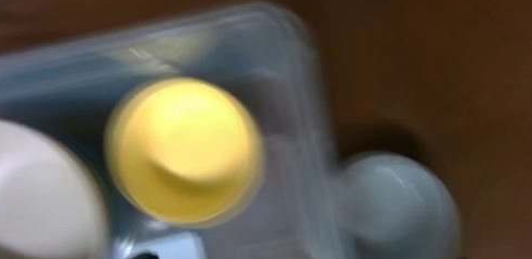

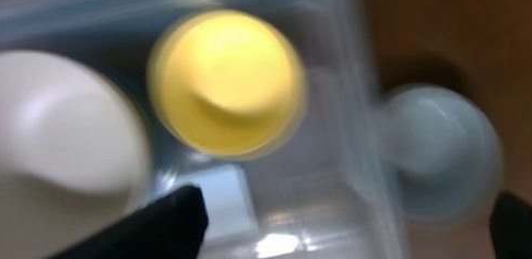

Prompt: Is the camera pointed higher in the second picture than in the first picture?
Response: no

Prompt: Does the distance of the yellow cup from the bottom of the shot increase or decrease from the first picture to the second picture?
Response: increase

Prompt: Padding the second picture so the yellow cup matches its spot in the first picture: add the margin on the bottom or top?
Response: top

